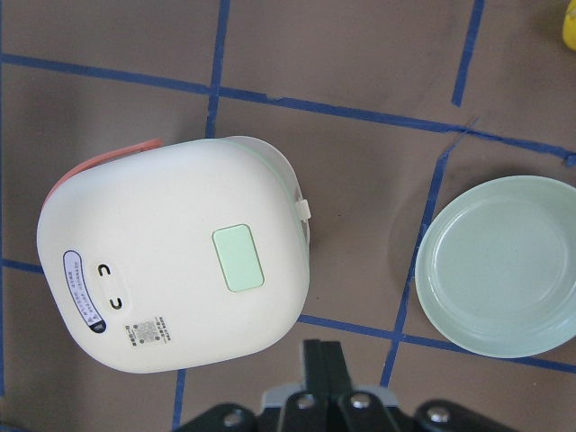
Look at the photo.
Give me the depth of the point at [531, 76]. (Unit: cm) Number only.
40.6
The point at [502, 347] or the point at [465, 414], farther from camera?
point at [502, 347]
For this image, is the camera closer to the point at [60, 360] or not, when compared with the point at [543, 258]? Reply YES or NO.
NO
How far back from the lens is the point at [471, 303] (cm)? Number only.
45.8
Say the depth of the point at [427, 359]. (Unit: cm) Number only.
48.7
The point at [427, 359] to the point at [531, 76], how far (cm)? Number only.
32.6
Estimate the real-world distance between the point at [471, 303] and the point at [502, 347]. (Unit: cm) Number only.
6.0
